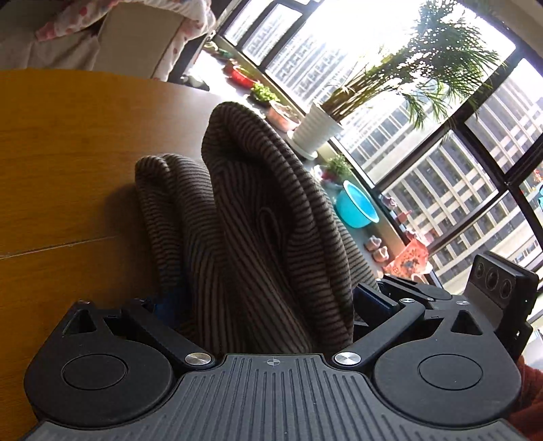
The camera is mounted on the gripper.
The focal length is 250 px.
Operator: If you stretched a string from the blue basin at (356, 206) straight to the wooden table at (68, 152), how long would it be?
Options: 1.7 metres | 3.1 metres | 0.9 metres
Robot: 1.7 metres
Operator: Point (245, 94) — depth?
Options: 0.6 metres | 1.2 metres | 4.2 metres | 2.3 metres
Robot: 2.3 metres
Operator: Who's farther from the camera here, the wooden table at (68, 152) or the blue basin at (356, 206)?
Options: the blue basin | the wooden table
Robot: the blue basin
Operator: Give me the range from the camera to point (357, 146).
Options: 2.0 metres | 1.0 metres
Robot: 2.0 metres
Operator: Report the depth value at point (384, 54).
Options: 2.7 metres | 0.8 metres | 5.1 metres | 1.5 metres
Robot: 1.5 metres
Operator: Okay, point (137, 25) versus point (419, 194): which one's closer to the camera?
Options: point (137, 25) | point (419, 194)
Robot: point (137, 25)
